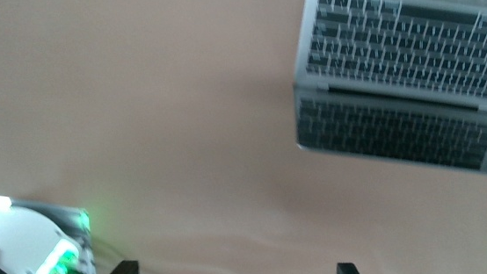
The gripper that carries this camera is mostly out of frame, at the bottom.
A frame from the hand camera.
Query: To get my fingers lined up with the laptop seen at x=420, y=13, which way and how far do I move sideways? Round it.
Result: Right by 20 centimeters.
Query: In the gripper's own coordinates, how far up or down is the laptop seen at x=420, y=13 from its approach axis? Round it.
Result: Up by 19 centimeters.
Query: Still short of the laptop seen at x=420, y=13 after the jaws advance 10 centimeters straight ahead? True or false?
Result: True.
